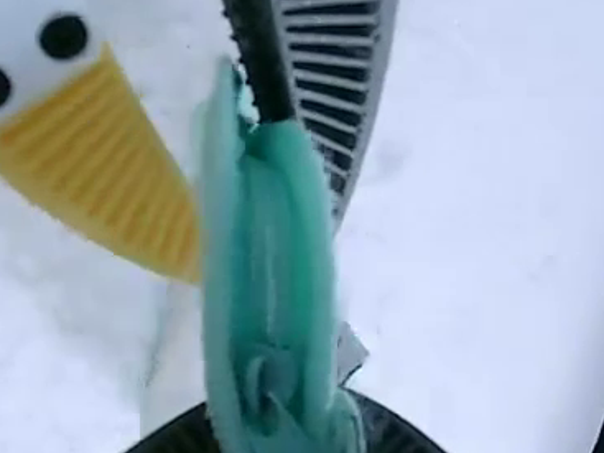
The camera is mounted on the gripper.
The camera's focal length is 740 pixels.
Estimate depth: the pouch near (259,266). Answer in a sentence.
The pouch near (259,266) appears at a camera distance of 5.0 inches.
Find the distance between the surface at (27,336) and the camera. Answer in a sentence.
Seen from the camera, the surface at (27,336) lies at a depth of 11.4 inches.
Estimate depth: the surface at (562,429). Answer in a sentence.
The depth at the surface at (562,429) is 19.0 inches.
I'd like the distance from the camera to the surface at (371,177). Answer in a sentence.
From where the picture was taken, the surface at (371,177) is about 14.0 inches away.
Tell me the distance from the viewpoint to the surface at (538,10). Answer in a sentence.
The z-distance from the camera to the surface at (538,10) is 15.1 inches.
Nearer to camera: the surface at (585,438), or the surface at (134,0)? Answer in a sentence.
Of the surface at (585,438) and the surface at (134,0), nearest the camera position is the surface at (134,0).
